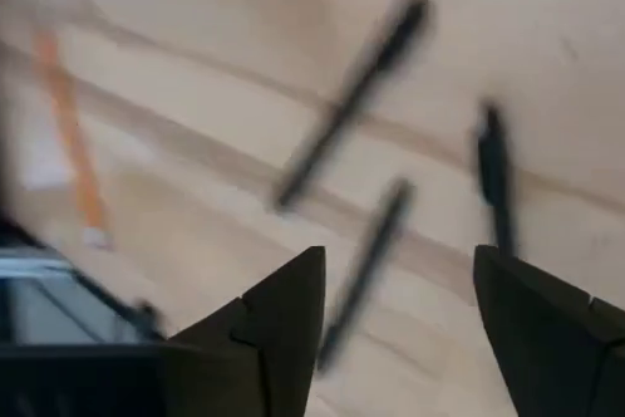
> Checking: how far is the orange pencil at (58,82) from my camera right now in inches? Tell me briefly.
Estimated at 12.6 inches.
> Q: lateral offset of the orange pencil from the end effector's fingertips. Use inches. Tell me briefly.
Best guess: 9.9 inches left.
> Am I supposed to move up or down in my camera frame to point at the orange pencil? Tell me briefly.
Up, as the camera sees it.
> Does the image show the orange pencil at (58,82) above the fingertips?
Yes.
